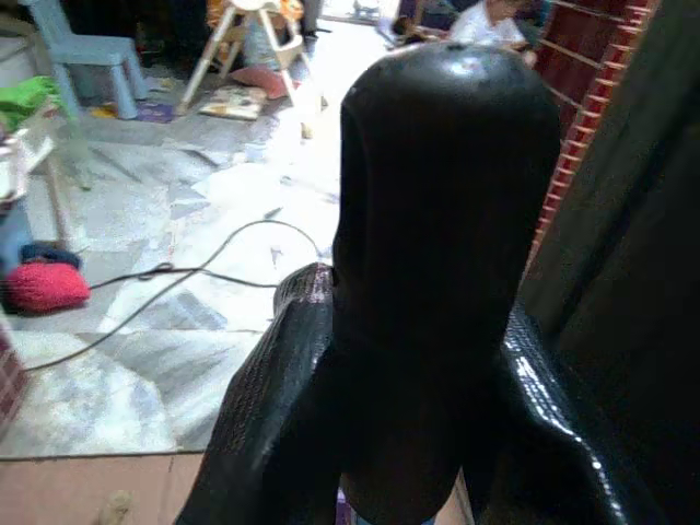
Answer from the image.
So how far away from us is the point at <675, 49> in this picture? Reply in plain English. The range from the camera to the point at <675, 49> is 20 inches.
So how far away from us is the point at <68, 219> in this picture? Reply in plain English. The range from the camera to the point at <68, 219> is 46 inches.
So how far away from us is the point at <225, 290> in this picture? Reply in plain English. The range from the camera to the point at <225, 290> is 47 inches.
